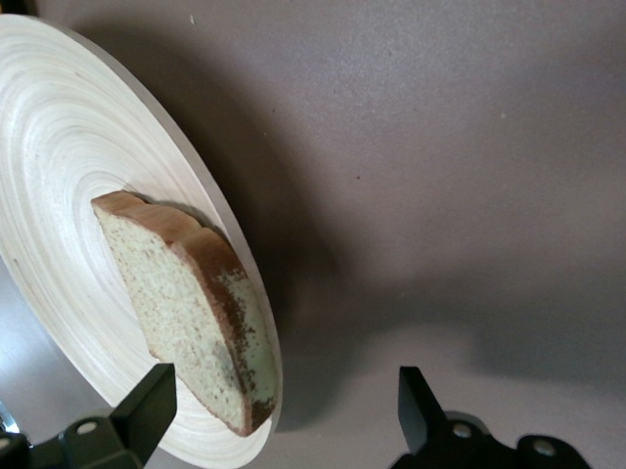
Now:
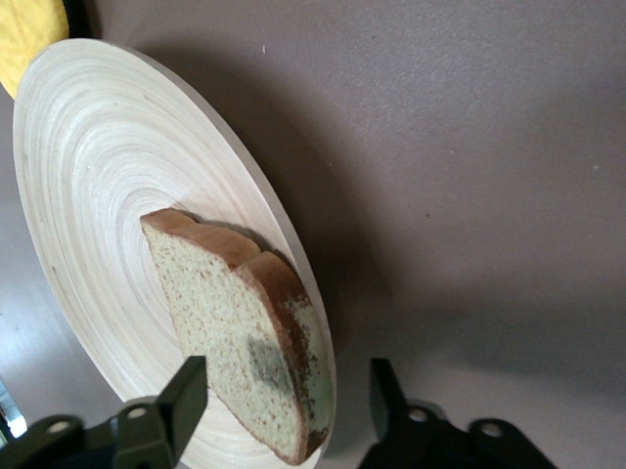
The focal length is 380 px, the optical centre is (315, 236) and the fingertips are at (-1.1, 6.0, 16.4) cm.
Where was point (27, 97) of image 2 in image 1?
out of view
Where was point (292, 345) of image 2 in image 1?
[227, 317]
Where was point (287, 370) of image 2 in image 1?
[224, 343]
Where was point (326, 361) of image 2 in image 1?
[265, 332]
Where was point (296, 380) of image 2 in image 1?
[233, 351]
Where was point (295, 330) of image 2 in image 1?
[230, 303]
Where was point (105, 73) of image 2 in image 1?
[33, 51]
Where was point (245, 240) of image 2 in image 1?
[186, 218]
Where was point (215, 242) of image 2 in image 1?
[155, 221]
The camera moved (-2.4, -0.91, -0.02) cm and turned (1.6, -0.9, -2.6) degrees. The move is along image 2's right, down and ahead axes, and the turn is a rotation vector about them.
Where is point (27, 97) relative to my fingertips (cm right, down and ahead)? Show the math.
Match in image 1: out of view, so can't triangulate
Depth ≈ 23.1 cm
Right of the camera ≈ -17.7 cm
Down from the camera ≈ -8.6 cm
Offset = (right, down, depth) - fingertips = (-17.7, -8.6, 23.1) - (-1.1, 6.0, 16.4) = (-16.6, -14.6, 6.7) cm
Between the fingers? no
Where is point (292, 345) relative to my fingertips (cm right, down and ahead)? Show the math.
Match in image 1: (227, 317)
Lens distortion: small
Corrected for the turn = (227, 317) rotated by (-1.6, 0.9, 2.6) degrees = (229, 324)
Disparity in x = 229 - 292 = -63 px
Pixels from centre = 229 - 315 = -86 px
Depth = (focal length * move right - pixels from centre * move ahead) / disparity = (380 * (-2.4) - (-86) * (-0.02)) / (-63) = (-912 - 1.72) / (-63) = -913.72 / (-63) = 14.5 cm
Right of the camera = (x - centre x) * depth / focal length = (292 - 315) * 14.5 / 380 = -0.9 cm
Down from the camera = (y - centre y) * depth / focal length = (345 - 236) * 14.5 / 380 = 4.2 cm
Offset = (right, down, depth) - fingertips = (-0.9, 4.2, 14.5) - (-1.1, 6.0, 16.4) = (0.2, -1.8, -1.9) cm
Between the fingers? no
